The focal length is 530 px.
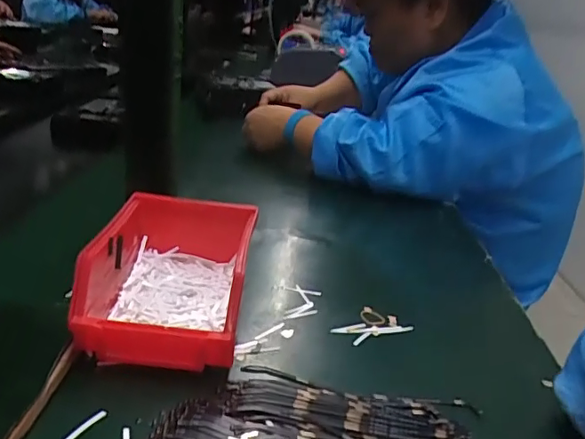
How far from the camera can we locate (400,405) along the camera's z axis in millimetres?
346

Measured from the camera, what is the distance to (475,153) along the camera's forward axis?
685 millimetres

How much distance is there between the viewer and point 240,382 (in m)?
0.35

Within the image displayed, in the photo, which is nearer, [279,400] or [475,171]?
[279,400]

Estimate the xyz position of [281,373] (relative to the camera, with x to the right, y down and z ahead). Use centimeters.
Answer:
(-0.8, 10.7, 36.4)

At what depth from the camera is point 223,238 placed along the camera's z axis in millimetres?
450

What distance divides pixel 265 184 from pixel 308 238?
0.20m

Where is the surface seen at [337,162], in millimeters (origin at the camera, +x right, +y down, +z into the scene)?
(67, -86, 788)

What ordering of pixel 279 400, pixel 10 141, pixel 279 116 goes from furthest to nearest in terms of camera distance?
pixel 10 141 → pixel 279 116 → pixel 279 400

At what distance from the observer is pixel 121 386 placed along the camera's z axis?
343mm

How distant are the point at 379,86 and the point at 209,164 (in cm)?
36.3

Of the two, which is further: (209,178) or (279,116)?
(279,116)

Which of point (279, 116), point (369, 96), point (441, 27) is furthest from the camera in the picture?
point (369, 96)

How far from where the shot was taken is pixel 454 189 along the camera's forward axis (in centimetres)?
72.6

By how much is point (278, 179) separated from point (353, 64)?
416 millimetres

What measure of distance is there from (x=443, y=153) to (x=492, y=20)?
20.7 centimetres

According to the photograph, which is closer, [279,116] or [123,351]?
[123,351]

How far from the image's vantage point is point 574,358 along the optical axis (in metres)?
0.35

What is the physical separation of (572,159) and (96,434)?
0.77 meters

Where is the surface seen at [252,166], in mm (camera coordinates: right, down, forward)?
(-61, -82, 819)

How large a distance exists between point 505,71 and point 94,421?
640 millimetres

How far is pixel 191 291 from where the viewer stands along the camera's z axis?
0.40 meters

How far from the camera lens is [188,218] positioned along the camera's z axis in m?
0.44
